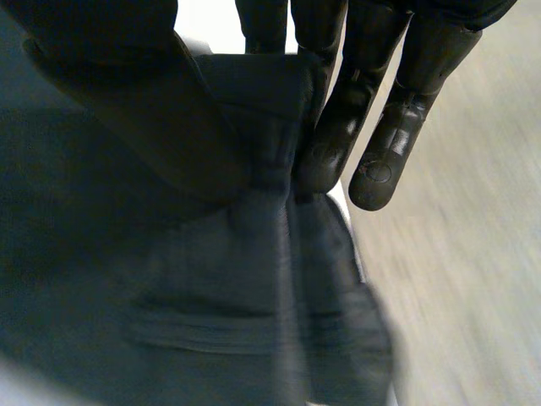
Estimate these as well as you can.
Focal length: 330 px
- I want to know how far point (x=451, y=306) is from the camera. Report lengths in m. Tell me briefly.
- About 0.563 m.
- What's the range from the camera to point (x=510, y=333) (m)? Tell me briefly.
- Roughly 0.512 m from the viewpoint.
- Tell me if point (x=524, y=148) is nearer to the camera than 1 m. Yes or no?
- Yes.
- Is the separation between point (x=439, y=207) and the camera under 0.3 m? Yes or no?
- No.
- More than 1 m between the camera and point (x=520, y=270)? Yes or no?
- No.
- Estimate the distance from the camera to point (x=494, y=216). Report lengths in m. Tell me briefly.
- Depth: 0.546 m.
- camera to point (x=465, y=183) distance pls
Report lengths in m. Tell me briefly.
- Roughly 0.578 m.
